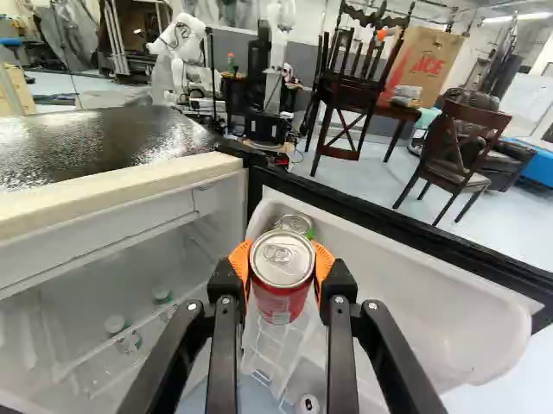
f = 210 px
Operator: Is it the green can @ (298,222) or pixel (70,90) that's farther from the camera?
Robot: pixel (70,90)
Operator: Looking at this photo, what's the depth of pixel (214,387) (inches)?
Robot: 3.2 inches
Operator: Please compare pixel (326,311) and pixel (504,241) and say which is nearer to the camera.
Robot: pixel (326,311)
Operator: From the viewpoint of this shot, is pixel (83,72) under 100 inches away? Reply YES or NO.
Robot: NO
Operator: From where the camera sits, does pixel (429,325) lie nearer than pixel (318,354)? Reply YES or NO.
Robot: YES
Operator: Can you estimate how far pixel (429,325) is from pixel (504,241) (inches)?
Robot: 84.3 inches
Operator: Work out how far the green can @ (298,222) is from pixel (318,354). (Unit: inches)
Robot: 13.0 inches
